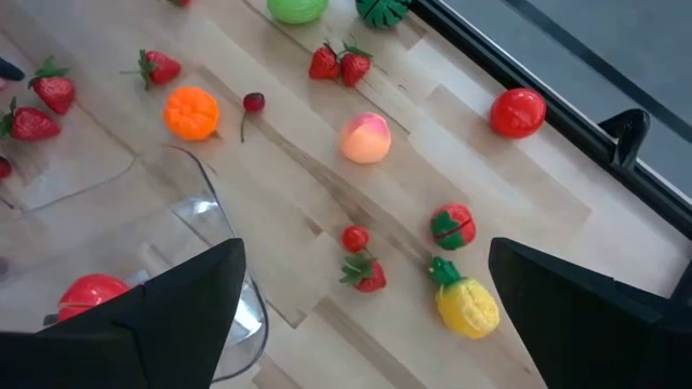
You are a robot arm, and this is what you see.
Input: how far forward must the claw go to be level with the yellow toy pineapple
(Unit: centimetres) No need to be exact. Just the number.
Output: 16
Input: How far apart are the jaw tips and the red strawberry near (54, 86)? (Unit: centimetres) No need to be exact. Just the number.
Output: 39
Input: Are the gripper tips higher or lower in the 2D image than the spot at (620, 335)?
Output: higher
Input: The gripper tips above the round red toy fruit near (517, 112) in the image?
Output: no
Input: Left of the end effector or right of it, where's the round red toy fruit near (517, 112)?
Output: right
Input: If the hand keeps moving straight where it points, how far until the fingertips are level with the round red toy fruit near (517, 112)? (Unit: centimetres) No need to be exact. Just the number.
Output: 28
